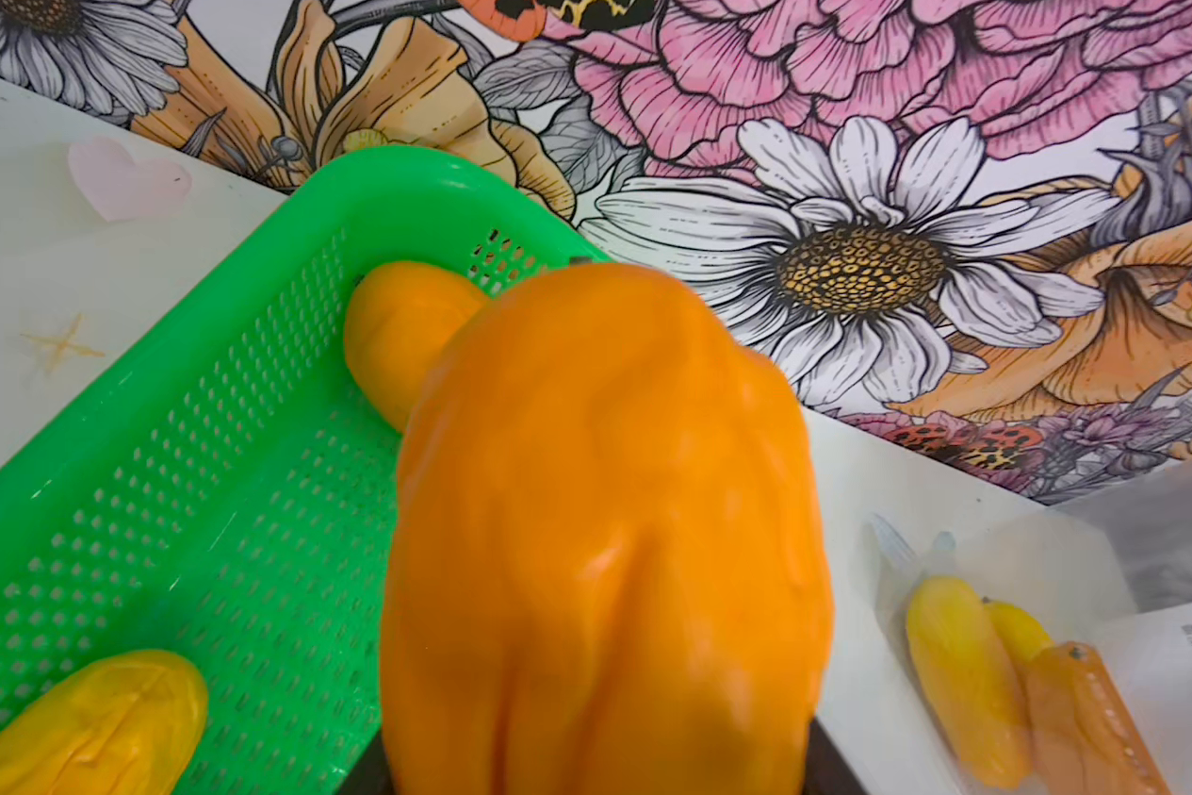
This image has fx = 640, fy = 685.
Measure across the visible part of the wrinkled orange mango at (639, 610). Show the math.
Physical size ≈ 5.5 cm
Opposite edges: (383, 610), (834, 610)
Size in the image = 834 − 383 = 451 px
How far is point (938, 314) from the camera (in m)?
0.439
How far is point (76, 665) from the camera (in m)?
0.212
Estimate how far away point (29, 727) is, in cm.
18.1
